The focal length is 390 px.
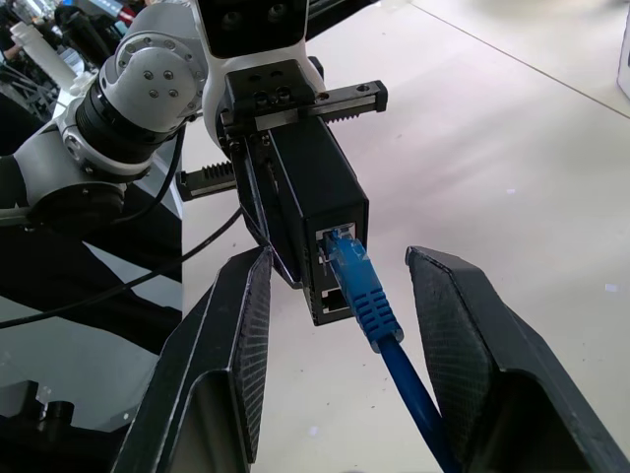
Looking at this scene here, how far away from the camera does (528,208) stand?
0.871 ft

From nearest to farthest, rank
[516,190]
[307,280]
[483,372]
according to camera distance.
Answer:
[483,372] < [307,280] < [516,190]

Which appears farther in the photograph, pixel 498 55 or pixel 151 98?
pixel 498 55

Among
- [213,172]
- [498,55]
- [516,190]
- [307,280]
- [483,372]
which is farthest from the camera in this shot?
[498,55]

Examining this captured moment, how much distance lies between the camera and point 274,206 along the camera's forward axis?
0.450 ft

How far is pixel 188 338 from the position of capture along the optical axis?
0.065 m

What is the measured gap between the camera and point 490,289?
0.232 feet

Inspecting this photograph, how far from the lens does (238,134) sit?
0.486ft

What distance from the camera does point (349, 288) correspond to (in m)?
0.103

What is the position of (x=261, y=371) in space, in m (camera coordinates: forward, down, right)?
(0.078, 0.027, -0.010)

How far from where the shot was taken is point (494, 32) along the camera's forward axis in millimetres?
417

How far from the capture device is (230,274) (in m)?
0.079

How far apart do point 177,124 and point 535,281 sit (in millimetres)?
236

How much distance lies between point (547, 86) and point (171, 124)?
311 mm

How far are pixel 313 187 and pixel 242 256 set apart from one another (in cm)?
3.7

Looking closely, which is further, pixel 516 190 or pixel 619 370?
pixel 516 190

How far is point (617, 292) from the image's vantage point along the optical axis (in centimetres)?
20.8

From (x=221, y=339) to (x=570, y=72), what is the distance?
388 mm

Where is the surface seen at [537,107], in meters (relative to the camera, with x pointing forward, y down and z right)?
(0.321, -0.107, 0.191)

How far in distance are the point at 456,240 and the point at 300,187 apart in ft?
0.630

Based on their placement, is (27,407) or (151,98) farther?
(27,407)

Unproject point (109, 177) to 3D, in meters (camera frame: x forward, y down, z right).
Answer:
(0.258, -0.039, -0.134)

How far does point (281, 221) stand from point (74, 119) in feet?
0.609
